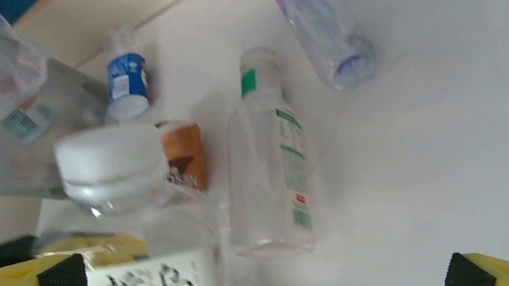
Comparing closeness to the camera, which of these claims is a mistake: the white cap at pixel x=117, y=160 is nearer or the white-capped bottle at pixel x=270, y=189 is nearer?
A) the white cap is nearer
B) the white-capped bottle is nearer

B)

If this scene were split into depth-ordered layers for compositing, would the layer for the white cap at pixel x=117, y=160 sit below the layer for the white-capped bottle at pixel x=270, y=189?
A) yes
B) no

B)

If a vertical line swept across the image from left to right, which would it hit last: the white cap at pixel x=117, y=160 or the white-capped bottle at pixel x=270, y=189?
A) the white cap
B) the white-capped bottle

B)

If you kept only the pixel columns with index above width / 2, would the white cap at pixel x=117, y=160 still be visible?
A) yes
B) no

B)

